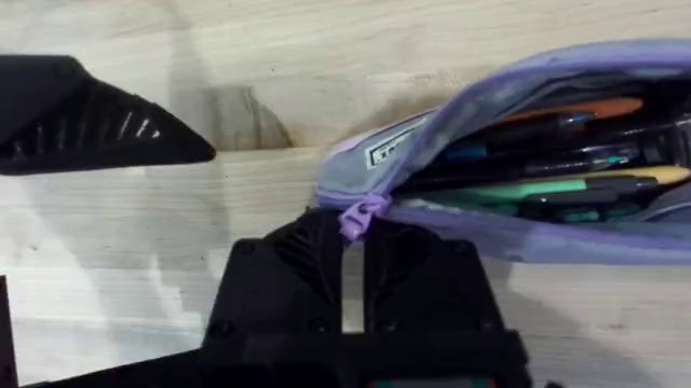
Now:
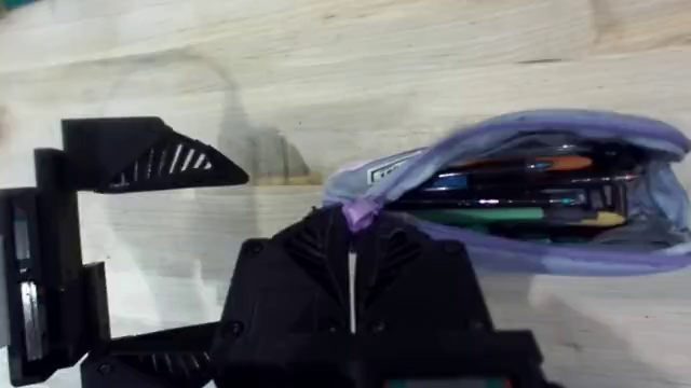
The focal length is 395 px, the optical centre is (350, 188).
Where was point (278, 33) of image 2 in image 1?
out of view
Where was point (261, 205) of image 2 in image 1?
[227, 175]
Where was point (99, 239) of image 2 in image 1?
[21, 226]
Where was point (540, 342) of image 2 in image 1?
[578, 327]
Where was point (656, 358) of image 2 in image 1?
out of view
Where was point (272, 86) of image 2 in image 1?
[235, 23]
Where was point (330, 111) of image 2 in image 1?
[312, 52]
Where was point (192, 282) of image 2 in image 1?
[146, 275]
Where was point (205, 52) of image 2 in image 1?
out of view
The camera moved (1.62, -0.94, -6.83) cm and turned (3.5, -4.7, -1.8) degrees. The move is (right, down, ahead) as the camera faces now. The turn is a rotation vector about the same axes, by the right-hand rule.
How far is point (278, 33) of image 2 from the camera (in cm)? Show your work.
Match in image 1: out of view, so can't triangulate
Depth: about 36.1 cm
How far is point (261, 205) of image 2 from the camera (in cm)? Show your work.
Match in image 1: (227, 175)
Lens distortion: small
Corrected for the turn = (227, 175) rotated by (-3.5, 4.7, 1.8) degrees = (262, 196)
Disparity in y = 196 - 205 = -9 px, too small to triangulate
Depth: about 36.8 cm
